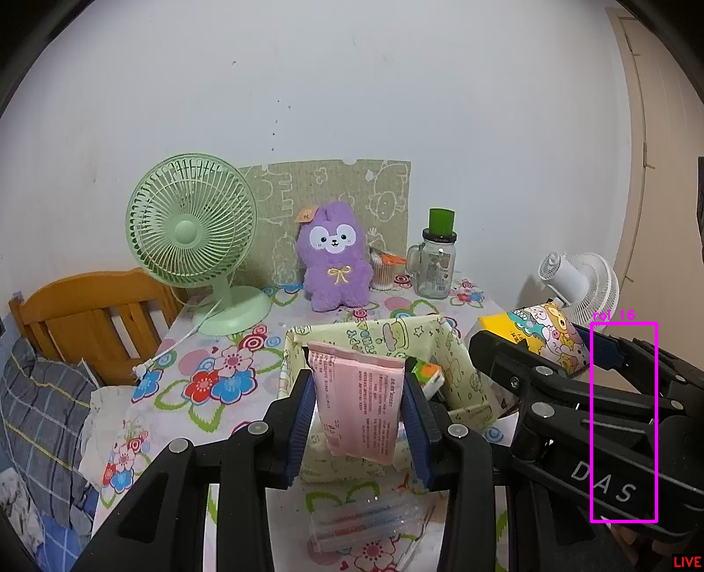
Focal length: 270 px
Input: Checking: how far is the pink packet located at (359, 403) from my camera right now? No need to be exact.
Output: 11 cm
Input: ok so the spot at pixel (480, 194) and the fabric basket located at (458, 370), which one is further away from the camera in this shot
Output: The spot at pixel (480, 194)
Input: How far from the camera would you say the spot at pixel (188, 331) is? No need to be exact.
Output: 46 cm
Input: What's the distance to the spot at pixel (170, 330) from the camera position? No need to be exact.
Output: 46 cm
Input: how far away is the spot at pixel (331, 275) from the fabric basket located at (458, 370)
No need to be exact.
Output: 30 cm
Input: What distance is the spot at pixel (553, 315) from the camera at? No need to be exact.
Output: 13 cm
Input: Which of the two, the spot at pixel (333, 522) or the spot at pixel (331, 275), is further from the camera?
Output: The spot at pixel (331, 275)
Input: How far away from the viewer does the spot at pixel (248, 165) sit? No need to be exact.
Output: 48 cm
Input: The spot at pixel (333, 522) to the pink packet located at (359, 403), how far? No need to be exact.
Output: 19 cm
